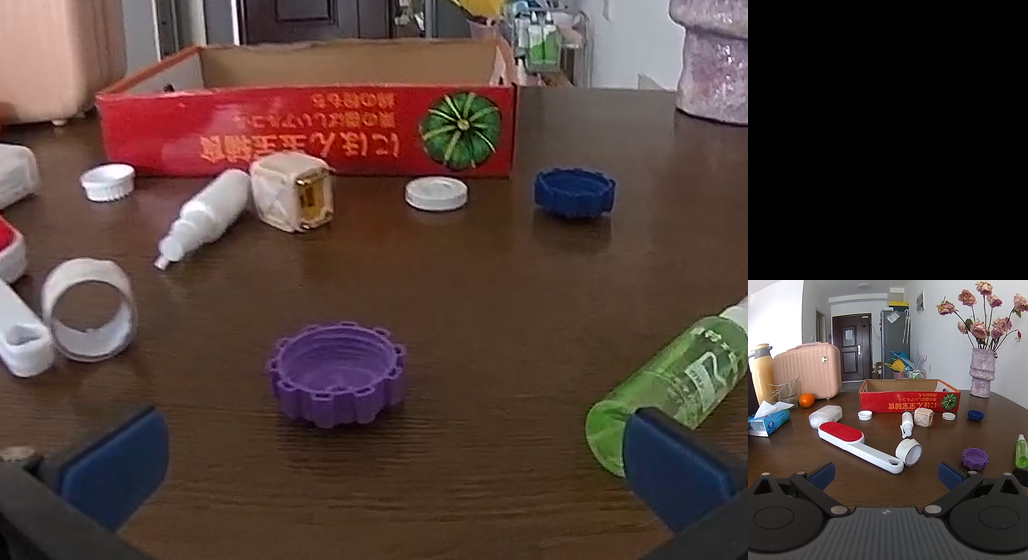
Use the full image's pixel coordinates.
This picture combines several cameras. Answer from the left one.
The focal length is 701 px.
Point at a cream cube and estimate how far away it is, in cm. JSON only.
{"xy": [293, 191], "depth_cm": 41.6}
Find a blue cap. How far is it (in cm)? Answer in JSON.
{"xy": [575, 192], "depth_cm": 42.8}
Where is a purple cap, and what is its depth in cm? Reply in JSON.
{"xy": [337, 373], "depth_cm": 27.7}
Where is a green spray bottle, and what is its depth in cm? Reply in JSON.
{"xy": [682, 378], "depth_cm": 23.8}
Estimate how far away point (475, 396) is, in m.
0.284
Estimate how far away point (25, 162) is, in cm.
49.8
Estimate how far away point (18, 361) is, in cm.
28.5
